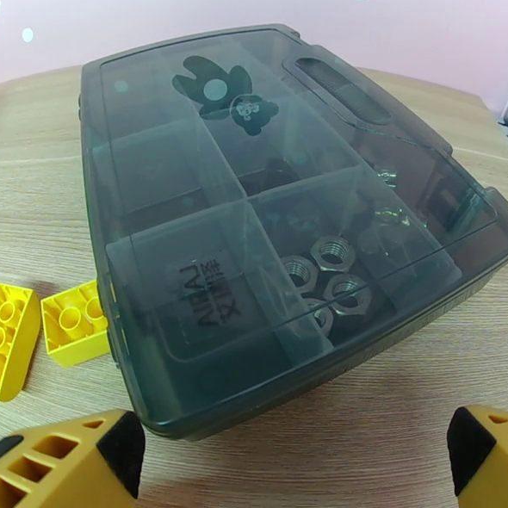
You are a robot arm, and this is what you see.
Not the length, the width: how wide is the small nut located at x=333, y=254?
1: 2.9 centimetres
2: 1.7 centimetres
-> 2: 1.7 centimetres
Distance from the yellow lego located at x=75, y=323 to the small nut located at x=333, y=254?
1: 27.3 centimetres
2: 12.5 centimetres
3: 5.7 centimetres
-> 2: 12.5 centimetres
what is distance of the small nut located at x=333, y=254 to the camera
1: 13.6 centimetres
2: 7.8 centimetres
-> 1: 13.6 centimetres
